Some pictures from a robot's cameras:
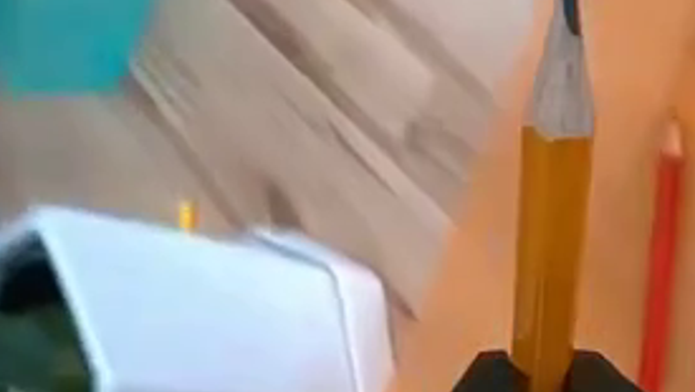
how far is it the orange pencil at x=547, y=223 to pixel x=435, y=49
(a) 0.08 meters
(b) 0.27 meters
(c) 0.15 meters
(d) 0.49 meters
b
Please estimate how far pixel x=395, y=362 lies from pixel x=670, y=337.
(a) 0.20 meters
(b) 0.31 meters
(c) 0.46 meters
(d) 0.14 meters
d
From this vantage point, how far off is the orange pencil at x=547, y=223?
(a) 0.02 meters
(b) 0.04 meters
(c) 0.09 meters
c
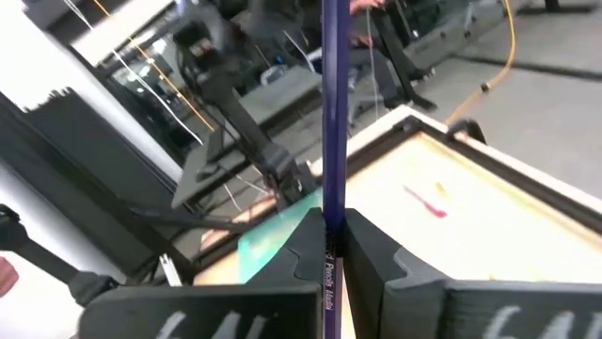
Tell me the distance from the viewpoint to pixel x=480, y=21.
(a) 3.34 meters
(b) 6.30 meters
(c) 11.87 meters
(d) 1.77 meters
a
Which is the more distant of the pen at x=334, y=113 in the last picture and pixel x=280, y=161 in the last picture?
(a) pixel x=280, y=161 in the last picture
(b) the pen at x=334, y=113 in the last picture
a
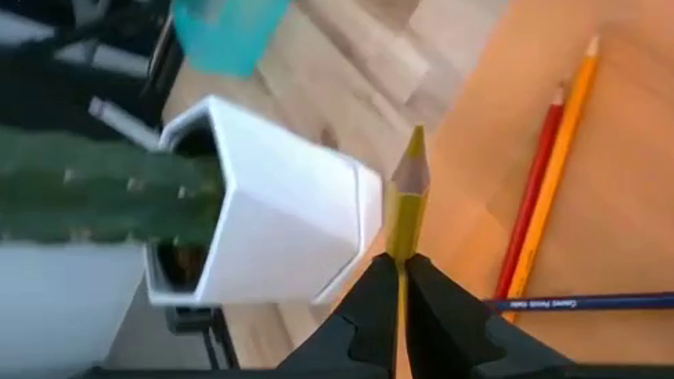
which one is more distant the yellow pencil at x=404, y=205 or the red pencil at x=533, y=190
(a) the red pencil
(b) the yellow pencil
a
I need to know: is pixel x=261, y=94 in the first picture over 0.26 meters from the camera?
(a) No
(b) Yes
b
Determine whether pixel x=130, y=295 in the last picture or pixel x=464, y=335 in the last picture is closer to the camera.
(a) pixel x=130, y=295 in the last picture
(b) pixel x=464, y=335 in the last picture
b
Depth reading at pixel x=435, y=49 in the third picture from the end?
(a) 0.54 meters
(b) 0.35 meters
b
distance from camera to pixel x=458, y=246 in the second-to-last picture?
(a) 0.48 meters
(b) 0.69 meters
a
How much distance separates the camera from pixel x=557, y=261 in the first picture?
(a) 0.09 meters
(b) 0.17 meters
a
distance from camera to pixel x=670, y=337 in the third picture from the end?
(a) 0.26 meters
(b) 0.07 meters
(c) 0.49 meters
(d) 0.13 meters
a
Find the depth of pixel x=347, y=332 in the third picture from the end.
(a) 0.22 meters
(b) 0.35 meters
b
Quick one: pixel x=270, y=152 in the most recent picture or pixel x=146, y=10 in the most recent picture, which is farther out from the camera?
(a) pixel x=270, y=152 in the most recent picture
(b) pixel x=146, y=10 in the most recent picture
b
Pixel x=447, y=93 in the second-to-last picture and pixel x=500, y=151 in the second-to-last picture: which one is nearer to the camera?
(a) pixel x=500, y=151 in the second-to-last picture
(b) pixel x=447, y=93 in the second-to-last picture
a
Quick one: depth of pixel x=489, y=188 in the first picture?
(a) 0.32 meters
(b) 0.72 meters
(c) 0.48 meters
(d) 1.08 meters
a
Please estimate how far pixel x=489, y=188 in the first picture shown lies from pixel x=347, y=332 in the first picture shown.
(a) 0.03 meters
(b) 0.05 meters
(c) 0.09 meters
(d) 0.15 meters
c
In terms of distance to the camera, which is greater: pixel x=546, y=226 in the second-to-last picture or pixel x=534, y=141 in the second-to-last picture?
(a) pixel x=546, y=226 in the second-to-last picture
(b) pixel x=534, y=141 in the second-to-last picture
b
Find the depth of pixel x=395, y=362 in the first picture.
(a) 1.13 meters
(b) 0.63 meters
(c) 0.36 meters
c
